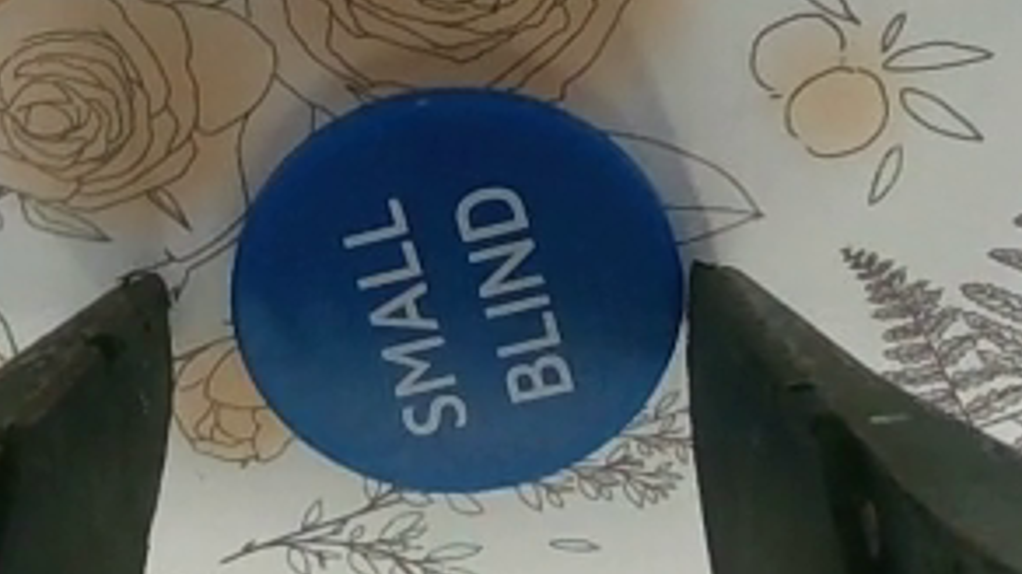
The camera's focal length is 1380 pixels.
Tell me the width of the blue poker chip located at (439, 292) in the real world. 0.046 m.
